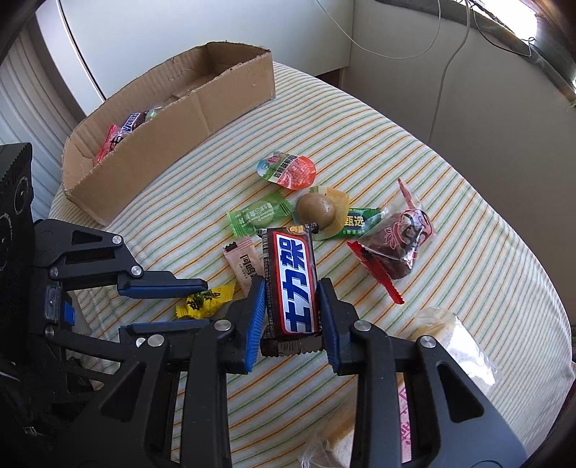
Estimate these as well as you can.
What's the biggest dimension of the colourful round packet at [291, 171]? Give it in cm. A rough figure will do. Leave out the unit.
5
Camera-to-colourful round packet at [291, 171] range? Give it in cm. A rough figure will do. Leave out the unit.
16
Camera distance of the striped cloth? Give it in cm. A rough figure will do. Leave out the unit.
13
how far between the yellow packet at [202, 304] and the striped cloth at [477, 270]
Give it in cm. A rough figure will do. Leave out the unit.
21
